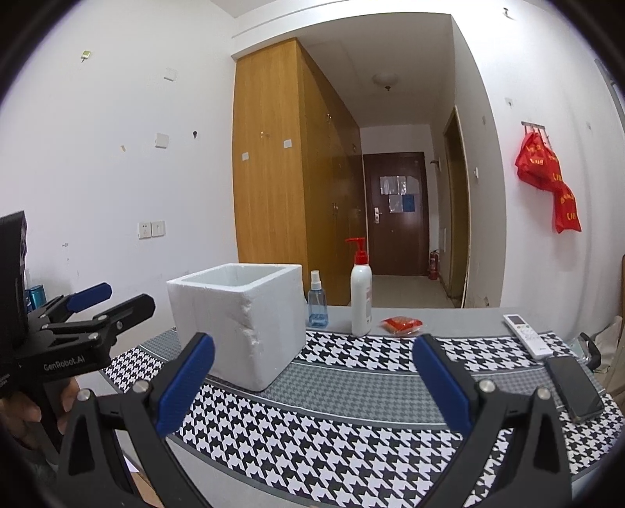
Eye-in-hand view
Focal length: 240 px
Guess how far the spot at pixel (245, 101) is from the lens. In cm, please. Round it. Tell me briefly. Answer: The range from the camera to the spot at pixel (245, 101) is 154 centimeters.
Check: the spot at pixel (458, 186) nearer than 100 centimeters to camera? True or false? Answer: false
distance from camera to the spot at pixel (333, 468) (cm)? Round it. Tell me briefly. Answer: The estimated depth of the spot at pixel (333, 468) from the camera is 18 centimeters.
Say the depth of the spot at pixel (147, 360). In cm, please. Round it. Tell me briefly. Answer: Looking through the camera, the spot at pixel (147, 360) is about 38 centimeters away.
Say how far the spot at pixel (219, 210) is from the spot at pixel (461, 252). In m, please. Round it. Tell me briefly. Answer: distance from the spot at pixel (219, 210) to the spot at pixel (461, 252) is roughly 2.56 meters
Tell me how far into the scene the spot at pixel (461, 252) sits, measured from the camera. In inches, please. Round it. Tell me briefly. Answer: Measured from the camera, the spot at pixel (461, 252) is 95 inches away.
